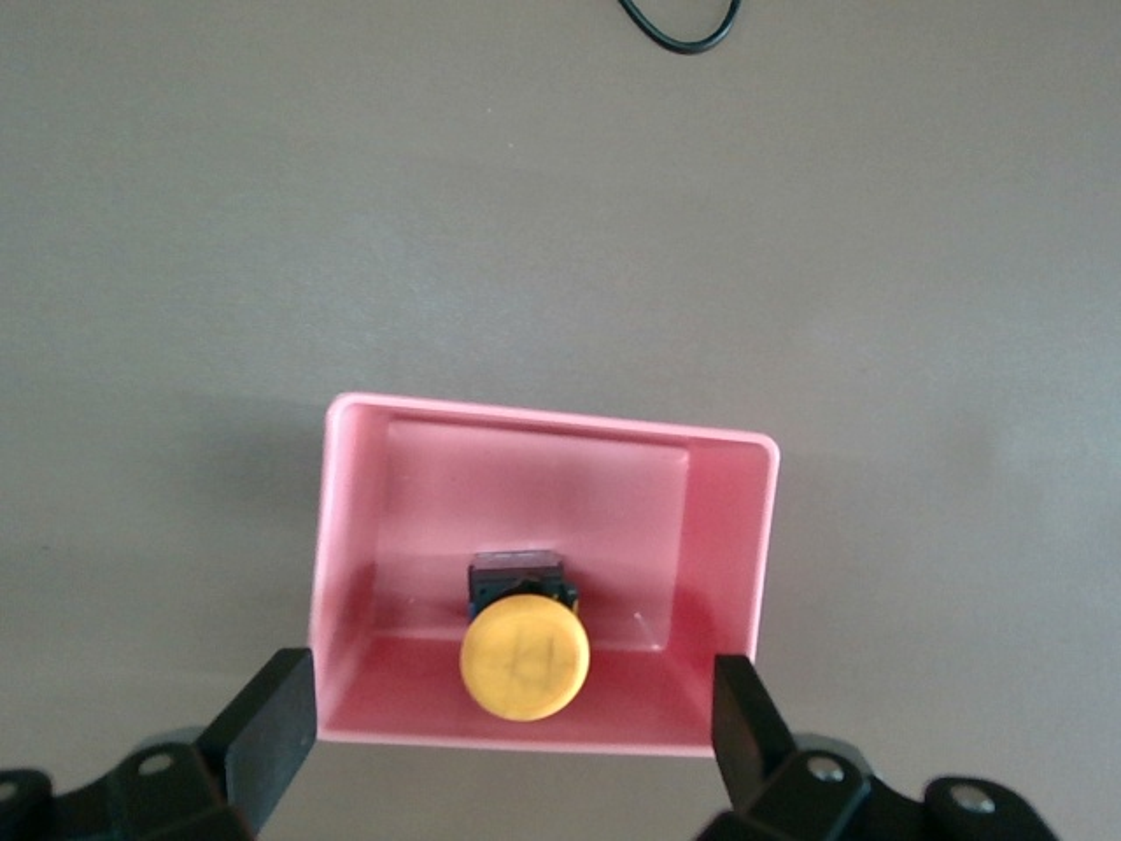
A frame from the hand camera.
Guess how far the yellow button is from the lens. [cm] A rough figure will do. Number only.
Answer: 20
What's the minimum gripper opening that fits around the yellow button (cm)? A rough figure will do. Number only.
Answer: 4
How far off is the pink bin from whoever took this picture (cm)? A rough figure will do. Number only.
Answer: 29
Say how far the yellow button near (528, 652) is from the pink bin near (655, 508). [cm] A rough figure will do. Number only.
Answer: 10
